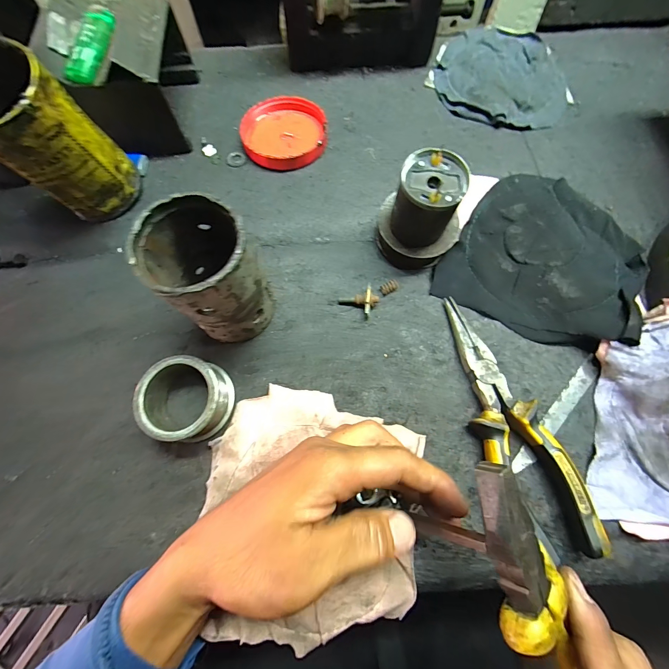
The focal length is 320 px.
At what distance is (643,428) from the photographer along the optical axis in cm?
23.7

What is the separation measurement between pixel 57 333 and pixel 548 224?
458 millimetres

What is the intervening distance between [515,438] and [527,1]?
26.21 inches

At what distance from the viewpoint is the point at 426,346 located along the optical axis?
273 millimetres

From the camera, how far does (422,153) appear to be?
24.5cm

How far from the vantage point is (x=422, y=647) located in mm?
377

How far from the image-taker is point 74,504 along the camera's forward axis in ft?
0.801

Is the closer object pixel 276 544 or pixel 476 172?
pixel 276 544

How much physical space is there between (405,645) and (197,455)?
353mm

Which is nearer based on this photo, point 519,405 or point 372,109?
point 519,405

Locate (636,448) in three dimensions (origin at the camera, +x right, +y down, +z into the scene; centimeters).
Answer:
(21.7, 8.2, 23.1)

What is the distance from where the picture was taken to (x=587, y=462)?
233 mm

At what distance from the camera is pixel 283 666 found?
0.370 metres

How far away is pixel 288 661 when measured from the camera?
0.374m

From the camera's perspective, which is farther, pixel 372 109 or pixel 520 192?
pixel 372 109

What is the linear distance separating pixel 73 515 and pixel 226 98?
439 mm

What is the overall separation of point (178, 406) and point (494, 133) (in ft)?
1.384

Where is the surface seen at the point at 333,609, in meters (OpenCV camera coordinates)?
(-0.001, 0.170, 0.200)

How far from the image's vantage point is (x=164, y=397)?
0.259 meters

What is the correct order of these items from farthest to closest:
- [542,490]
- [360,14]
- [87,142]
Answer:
[360,14] → [87,142] → [542,490]

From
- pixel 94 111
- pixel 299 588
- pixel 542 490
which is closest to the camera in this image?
pixel 299 588

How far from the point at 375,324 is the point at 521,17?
624 millimetres

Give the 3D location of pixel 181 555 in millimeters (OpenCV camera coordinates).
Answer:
(-81, 118, 171)
